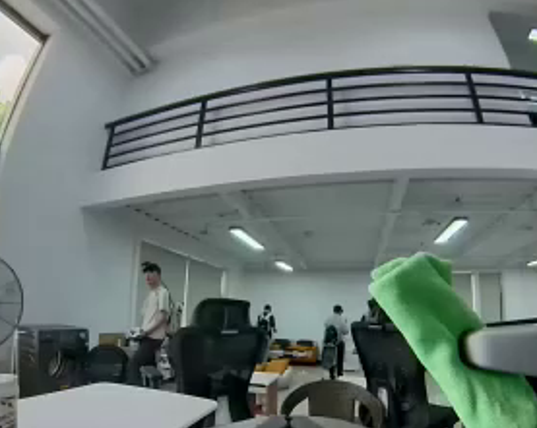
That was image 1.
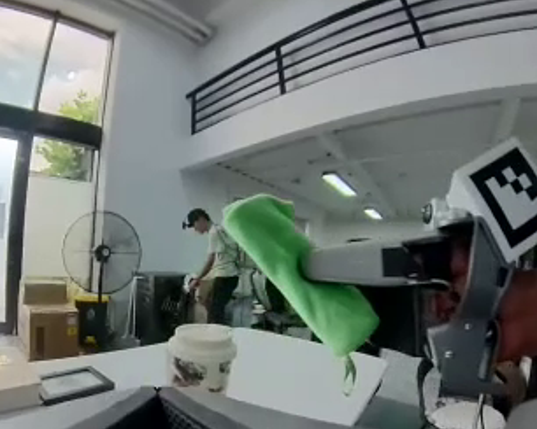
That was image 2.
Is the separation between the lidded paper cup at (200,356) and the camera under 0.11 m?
No
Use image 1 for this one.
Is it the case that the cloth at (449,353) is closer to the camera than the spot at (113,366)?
Yes
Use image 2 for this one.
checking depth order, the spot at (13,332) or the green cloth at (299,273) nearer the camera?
The green cloth at (299,273)
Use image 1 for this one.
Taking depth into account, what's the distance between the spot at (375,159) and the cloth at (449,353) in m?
2.66 m
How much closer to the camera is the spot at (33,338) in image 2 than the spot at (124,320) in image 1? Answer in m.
2.64 m
